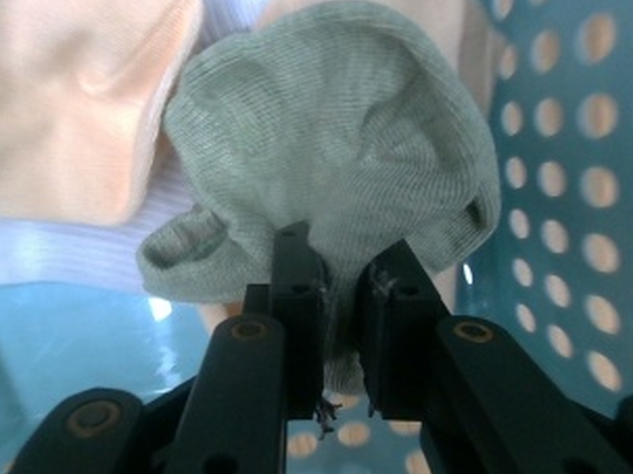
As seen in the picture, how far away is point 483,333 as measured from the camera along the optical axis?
73 mm

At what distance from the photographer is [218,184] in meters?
0.094

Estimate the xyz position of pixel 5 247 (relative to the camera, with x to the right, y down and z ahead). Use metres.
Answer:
(-0.094, 0.003, 0.132)

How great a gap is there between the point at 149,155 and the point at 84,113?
0.066ft

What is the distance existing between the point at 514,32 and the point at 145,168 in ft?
0.326

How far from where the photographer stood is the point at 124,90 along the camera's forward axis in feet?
0.384

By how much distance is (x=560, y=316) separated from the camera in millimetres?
120

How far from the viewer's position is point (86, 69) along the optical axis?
0.112m

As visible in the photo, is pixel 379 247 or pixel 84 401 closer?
pixel 84 401

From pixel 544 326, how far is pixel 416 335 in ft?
0.224

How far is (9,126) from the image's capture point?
4.32 inches

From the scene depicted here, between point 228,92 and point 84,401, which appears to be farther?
point 228,92

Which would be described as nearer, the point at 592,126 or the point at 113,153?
the point at 592,126

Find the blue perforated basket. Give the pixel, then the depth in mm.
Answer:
[602,199], 97 mm

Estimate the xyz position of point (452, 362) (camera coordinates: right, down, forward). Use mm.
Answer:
(19, 18, 66)

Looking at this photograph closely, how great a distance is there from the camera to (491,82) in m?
0.125

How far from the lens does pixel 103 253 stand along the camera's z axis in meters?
0.137

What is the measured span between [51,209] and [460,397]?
0.373 feet

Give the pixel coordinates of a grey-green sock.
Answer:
(339, 126)
